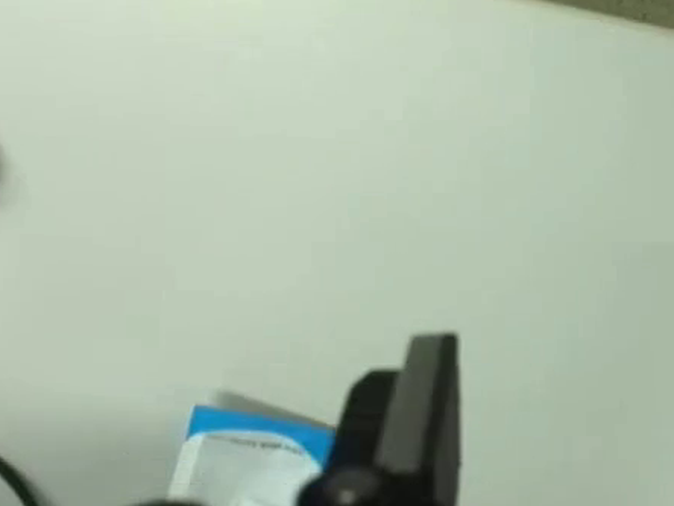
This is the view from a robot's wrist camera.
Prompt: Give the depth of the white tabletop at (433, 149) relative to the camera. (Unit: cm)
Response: 65.4 cm

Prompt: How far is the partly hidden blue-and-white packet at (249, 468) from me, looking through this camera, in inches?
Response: 28.6 in

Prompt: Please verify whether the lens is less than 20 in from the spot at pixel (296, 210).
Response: No

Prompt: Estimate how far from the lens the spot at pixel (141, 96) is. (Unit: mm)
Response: 686 mm

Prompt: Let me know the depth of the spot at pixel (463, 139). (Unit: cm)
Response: 64.8 cm

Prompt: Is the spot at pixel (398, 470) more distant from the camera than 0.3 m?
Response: No

